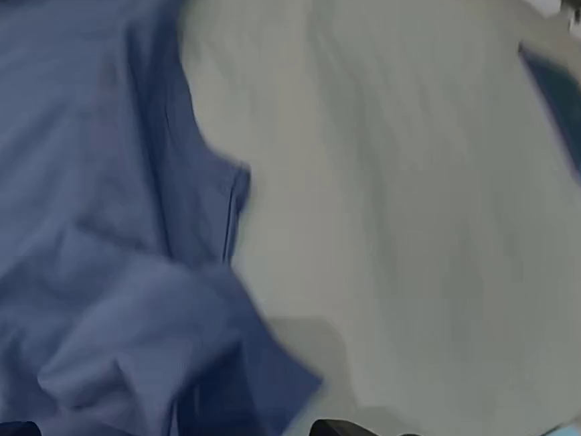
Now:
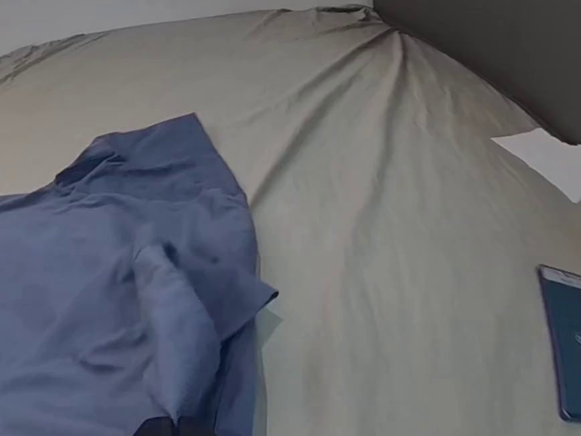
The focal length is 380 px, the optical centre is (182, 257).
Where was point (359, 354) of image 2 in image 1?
[339, 94]
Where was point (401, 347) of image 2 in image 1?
[386, 89]
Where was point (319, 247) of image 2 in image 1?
[277, 13]
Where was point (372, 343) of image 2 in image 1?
[351, 85]
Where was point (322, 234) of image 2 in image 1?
[279, 3]
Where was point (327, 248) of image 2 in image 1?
[286, 14]
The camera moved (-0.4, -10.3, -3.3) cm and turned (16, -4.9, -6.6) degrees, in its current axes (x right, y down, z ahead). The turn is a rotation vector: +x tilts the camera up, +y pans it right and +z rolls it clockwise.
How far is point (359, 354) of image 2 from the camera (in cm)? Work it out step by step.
Match in image 1: (339, 94)
Lens distortion: too large to triangulate
Estimated depth ≈ 26.1 cm
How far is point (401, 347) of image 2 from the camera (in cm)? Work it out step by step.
Match in image 1: (386, 89)
Lens distortion: too large to triangulate
Estimated depth ≈ 25.8 cm
